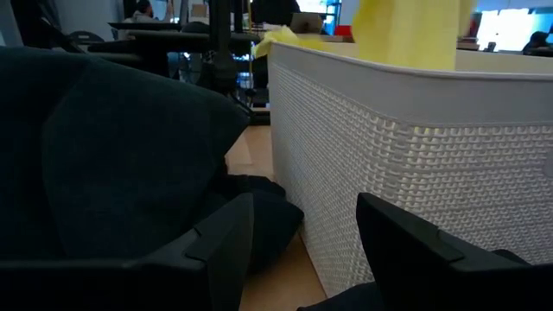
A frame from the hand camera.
Looking through the wrist camera, the vertical separation between the gripper's forward line and the white bin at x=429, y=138 is 1.7 cm up.
Moving straight along its axis, the tool tip reaches the level of the white bin after 3.4 cm.
Lining my fingers up with the white bin takes a sideways move of 6.3 cm to the right.
